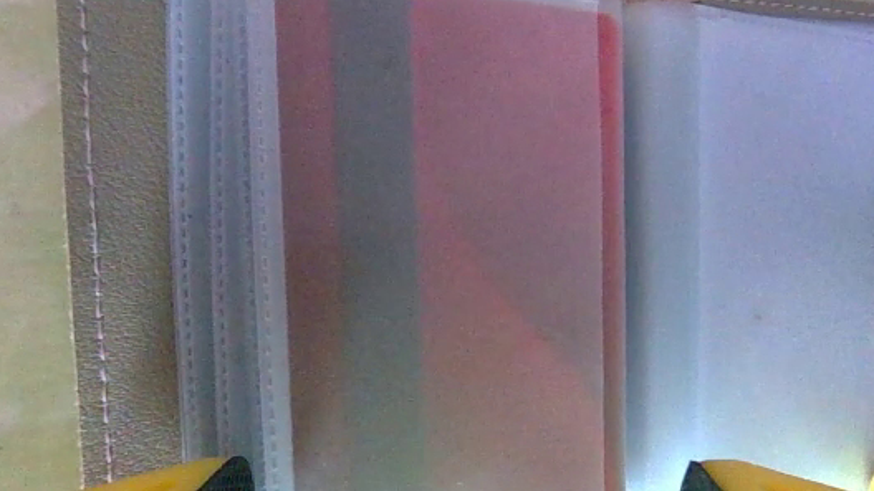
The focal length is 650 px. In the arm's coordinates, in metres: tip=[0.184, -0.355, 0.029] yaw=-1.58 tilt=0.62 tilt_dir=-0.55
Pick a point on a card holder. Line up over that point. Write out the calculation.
Card holder: pixel (96, 184)
Where the gripper would land: (459, 445)
Gap right in the image ≈ -0.050 m
Gap up in the image ≈ 0.039 m
Image right, in the arm's axes = (cos(yaw), sin(yaw)) = (cos(-1.58), sin(-1.58)) = (-0.009, -1.000)
Image up, in the arm's axes = (-sin(yaw), cos(yaw)) = (1.000, -0.009)
Move = gap right × image right + gap up × image up = -0.050 × (-0.009, -1.000) + 0.039 × (1.000, -0.009) = (0.039, 0.050) m
Target = tip + move = (0.184, -0.355) + (0.039, 0.050) = (0.223, -0.305) m
Distance to move = √(0.039² + 0.050²) = 0.063 m
Lined up to begin with (within 0.02 m)? 0.063 ≥ 0.02, so no
